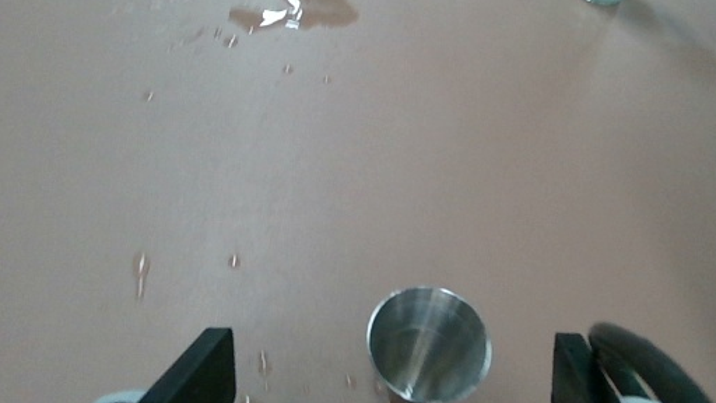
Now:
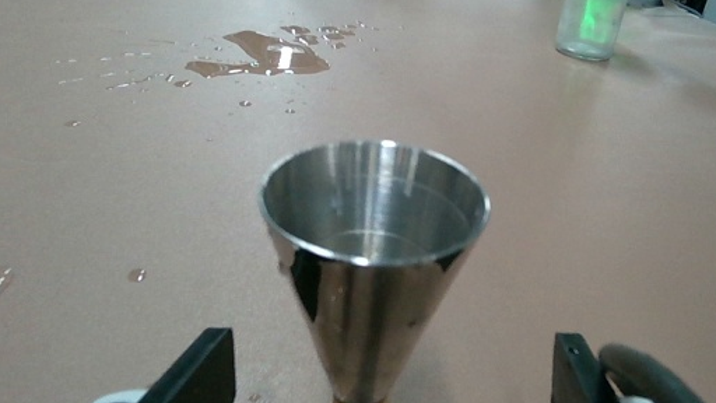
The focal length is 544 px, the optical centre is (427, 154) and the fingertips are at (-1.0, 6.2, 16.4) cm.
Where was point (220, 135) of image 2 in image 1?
[271, 111]
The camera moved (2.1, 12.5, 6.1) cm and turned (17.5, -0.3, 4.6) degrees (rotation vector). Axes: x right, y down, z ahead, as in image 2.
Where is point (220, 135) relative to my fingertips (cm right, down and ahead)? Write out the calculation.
Match in image 1: (271, 111)
Lens distortion: small
Corrected for the turn = (271, 111) rotated by (-17.5, 0.3, -4.6) degrees = (274, 292)
Parallax in y = 292 − 135 = 157 px
Pixels from centre = 292 − 154 = 138 px
Depth = (focal length × move down − pixels from centre × move ahead) / parallax = (544 × 12.5 − 138 × 6.1) / 157 = (6800 − 841.8) / 157 = 5958.2 / 157 = 38.0 cm
Right of the camera = (x − centre x) × depth / focal length = (220 − 427) × 38.0 / 544 = -14.5 cm
Down from the camera = (y − centre y) × depth / focal length = (135 − 154) × 38.0 / 544 = -1.3 cm
Offset = (right, down, depth) − fingertips = (-14.5, -1.3, 38.0) − (-1.0, 6.2, 16.4) = (-13.5, -7.5, 21.6) cm
Between the fingers? no
